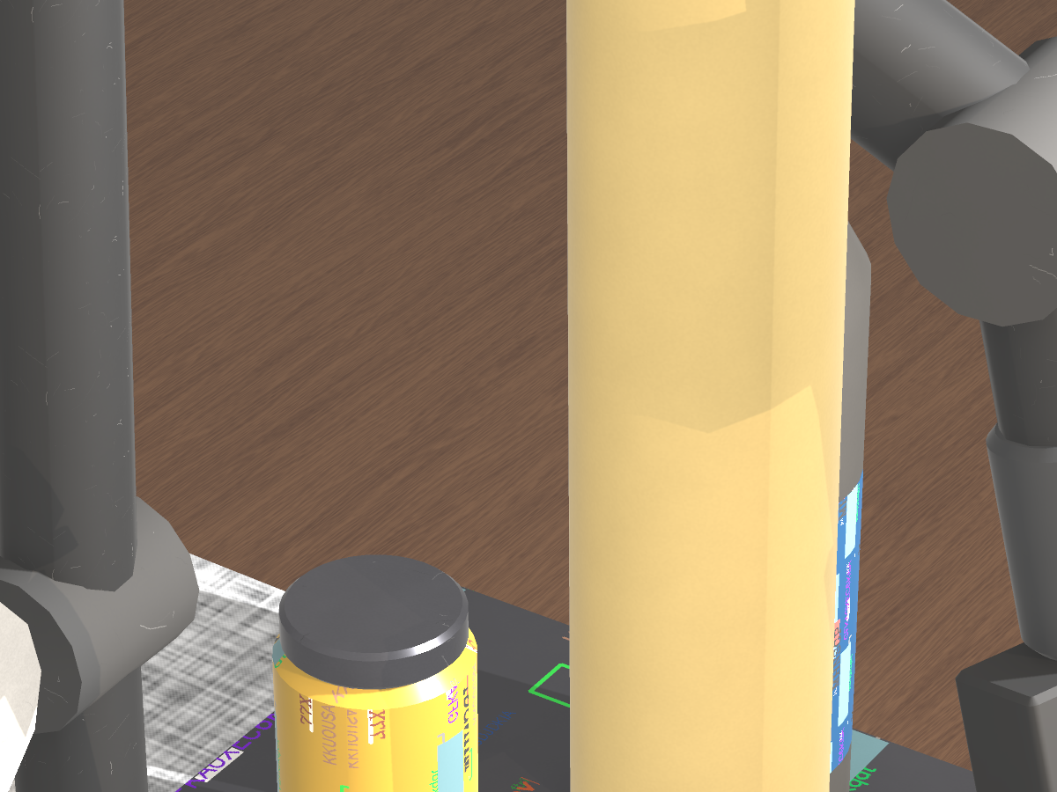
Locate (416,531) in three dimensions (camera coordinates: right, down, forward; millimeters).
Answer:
(-77, 93, 3009)

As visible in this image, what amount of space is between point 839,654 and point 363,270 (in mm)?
1814

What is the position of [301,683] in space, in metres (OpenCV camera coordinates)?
(-0.078, 0.098, 1.494)

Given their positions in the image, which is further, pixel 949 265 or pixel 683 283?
pixel 949 265

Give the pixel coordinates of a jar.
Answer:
(375, 680)

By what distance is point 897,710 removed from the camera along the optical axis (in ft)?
9.258

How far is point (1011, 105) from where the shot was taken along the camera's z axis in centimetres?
116.4

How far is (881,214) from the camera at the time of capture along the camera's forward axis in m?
3.400

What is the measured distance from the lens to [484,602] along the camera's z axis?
1728 millimetres

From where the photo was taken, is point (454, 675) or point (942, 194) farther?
point (454, 675)

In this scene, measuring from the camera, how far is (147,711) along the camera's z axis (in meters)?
1.664

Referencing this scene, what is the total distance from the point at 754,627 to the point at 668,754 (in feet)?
0.118

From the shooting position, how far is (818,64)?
84.3 cm

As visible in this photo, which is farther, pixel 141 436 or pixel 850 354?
pixel 141 436

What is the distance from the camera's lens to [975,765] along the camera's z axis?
48.49 inches

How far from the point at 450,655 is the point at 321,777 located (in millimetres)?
63

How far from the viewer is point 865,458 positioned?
308.8 centimetres

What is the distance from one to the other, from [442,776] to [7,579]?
0.597 ft
